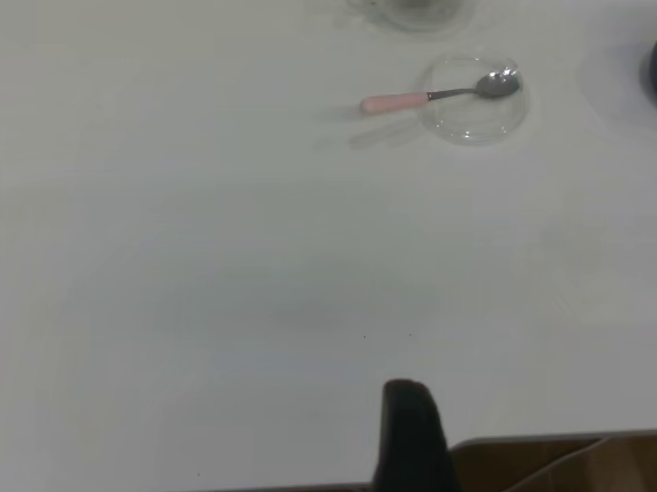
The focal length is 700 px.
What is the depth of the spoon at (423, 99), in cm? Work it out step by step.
True span ≈ 13.1 cm
Edge pixels: (364, 112), (518, 80)
Span in the image = √((518 − 364)² + (112 − 80)²) = 157 px
Distance from the camera = focal length × true span / span in the image = 700 × 13.1 / 157 = 58.4 cm
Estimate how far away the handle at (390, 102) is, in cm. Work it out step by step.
True span ≈ 5.5 cm
Edge pixels: (361, 106), (428, 99)
Span in the image = √((428 − 361)² + (106 − 99)²) = 67 px
Distance from the camera = focal length × true span / span in the image = 700 × 5.5 / 67 = 57.5 cm
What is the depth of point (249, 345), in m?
0.495
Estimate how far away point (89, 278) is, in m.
0.520
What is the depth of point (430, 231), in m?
0.531
